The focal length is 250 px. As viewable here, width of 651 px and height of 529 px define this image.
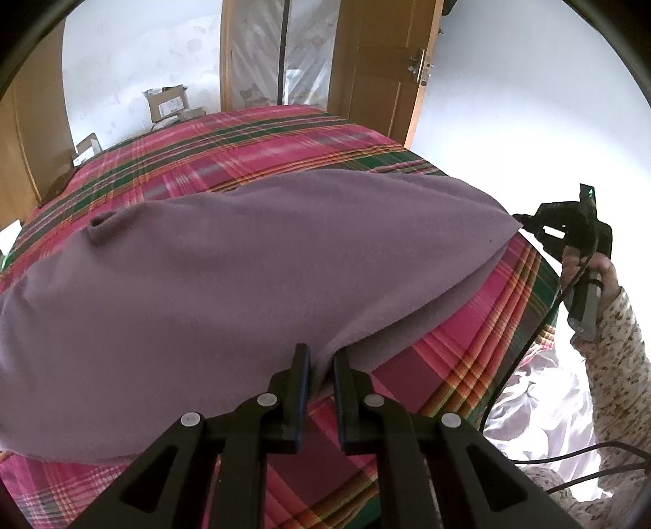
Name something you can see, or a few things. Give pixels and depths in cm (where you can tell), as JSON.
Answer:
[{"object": "mauve fleece garment", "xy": [204, 285], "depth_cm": 14.6}, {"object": "wooden door", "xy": [379, 73], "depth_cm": 93.3}, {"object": "black cable", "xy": [525, 350]}, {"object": "speckled sleeve", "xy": [610, 334]}]

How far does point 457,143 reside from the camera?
3.329 ft

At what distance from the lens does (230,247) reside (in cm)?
16.5

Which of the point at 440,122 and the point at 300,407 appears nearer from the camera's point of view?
the point at 300,407

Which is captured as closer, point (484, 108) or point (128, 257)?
point (128, 257)

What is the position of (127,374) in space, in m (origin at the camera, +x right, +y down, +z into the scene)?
(-0.113, 0.052, 0.105)

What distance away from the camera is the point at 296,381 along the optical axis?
3.55 inches

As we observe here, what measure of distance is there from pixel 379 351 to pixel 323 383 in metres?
0.04

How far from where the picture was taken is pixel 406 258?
0.18m

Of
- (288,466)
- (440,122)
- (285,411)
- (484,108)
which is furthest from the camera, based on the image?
(440,122)

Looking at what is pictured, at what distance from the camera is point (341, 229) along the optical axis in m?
0.19

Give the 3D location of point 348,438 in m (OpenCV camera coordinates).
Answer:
(0.008, 0.046, 0.064)

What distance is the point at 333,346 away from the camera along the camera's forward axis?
0.13 m

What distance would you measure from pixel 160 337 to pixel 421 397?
0.16 m

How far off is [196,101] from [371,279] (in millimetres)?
1492

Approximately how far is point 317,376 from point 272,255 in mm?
87

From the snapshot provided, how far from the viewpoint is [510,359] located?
0.479 ft

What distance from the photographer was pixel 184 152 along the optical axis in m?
0.32
